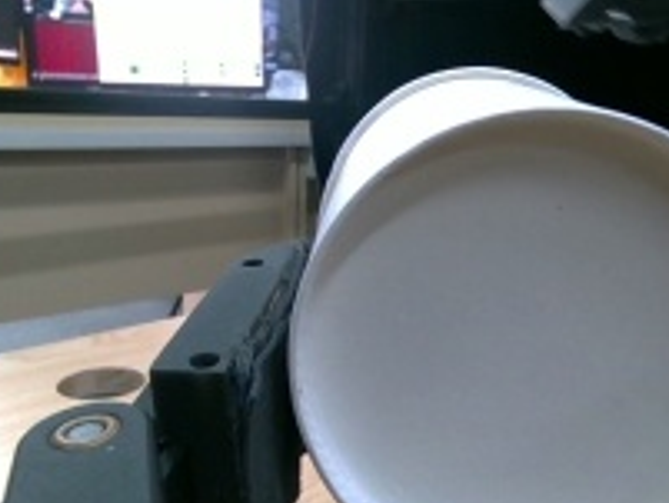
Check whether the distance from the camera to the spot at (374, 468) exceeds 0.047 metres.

Yes

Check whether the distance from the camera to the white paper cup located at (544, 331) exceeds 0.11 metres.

No

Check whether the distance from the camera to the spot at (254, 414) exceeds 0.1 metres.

No

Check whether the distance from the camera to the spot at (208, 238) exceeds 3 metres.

No

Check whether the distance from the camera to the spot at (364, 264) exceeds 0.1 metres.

No

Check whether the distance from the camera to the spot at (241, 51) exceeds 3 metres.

No

